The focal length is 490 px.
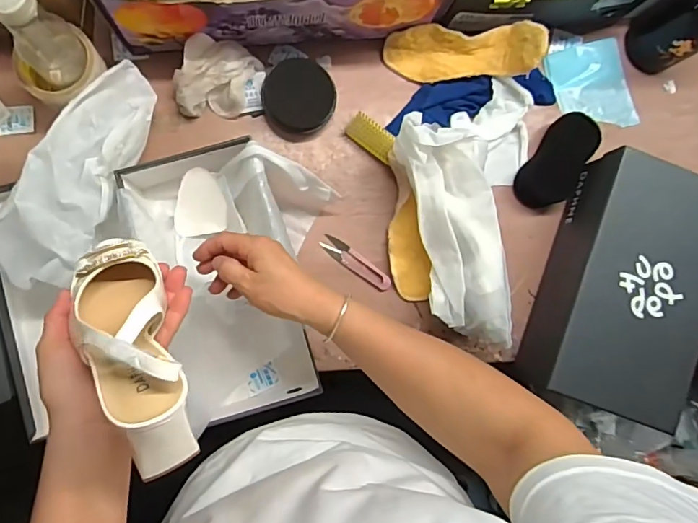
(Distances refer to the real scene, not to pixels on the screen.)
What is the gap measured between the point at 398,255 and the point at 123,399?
1.356 ft

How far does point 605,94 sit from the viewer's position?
2.293 feet

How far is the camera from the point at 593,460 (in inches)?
12.99

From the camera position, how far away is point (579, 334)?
1.881ft

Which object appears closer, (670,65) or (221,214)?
(221,214)

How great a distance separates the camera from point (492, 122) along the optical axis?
662mm

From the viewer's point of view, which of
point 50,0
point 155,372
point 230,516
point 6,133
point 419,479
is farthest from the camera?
point 6,133

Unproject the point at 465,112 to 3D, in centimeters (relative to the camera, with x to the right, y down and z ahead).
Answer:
(15.1, -19.4, 65.1)

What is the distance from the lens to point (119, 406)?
274mm

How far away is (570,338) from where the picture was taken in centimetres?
57.5

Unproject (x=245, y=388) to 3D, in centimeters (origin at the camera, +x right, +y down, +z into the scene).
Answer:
(-12.9, 15.7, 59.8)

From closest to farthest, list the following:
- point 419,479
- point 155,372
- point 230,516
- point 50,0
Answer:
point 155,372 < point 230,516 < point 419,479 < point 50,0

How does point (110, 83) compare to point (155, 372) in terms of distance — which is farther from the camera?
point (110, 83)

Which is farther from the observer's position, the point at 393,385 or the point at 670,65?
the point at 670,65

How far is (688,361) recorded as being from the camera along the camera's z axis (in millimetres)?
588

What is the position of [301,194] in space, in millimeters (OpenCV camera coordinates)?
(-59, -82, 590)

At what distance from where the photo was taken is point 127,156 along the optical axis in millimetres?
525

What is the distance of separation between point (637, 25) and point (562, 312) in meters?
0.409

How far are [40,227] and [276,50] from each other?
0.366 meters

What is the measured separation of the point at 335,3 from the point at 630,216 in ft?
1.343

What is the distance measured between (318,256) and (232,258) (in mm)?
182

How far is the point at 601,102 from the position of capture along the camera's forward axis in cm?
69.6

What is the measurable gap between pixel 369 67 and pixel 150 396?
0.527 metres
